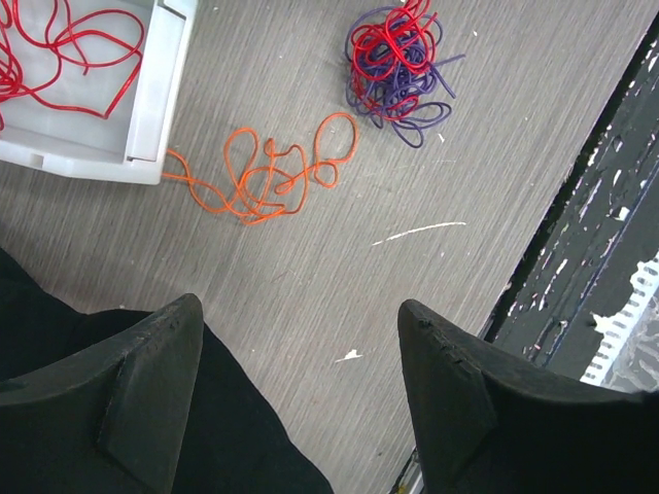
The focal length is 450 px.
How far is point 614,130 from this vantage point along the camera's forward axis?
379mm

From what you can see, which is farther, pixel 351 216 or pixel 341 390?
pixel 341 390

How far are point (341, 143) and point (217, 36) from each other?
0.11 m

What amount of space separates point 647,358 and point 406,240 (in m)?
0.28

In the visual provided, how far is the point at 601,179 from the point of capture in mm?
387

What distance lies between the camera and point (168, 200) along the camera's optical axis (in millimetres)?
321

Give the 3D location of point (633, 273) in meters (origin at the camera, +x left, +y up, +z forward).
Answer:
(-0.274, -0.024, 0.413)

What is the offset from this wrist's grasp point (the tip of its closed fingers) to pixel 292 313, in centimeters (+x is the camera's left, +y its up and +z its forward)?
(2.0, -3.5, 21.3)

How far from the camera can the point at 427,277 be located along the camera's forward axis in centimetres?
37.7

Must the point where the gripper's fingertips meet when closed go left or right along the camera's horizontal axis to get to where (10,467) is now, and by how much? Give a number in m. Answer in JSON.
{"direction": "left", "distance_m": 0.031}

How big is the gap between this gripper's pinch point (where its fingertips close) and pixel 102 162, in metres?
0.17

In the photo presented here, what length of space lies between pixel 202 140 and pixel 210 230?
6.6 centimetres

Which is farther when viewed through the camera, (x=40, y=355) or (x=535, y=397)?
(x=40, y=355)

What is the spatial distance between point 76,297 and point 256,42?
230 mm

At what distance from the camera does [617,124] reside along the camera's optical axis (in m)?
0.38

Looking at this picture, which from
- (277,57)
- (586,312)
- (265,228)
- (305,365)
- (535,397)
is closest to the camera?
(535,397)

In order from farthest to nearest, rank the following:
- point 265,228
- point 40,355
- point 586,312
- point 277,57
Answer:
point 586,312 → point 265,228 → point 277,57 → point 40,355

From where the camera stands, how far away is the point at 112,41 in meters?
0.29

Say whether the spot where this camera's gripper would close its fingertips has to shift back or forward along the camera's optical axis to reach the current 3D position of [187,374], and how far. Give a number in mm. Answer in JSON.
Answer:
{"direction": "back", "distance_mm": 22}

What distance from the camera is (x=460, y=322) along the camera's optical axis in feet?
1.29

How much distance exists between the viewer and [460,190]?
0.36 meters

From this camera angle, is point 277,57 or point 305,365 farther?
point 305,365

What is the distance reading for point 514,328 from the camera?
1.331 feet

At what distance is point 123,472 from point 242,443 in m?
0.14

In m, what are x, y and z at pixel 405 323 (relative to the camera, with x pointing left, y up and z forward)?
(-0.023, -0.023, 0.136)

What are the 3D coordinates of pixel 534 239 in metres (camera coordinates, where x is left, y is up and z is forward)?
(-0.175, 0.007, 0.390)

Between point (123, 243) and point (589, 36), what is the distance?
1.285 feet
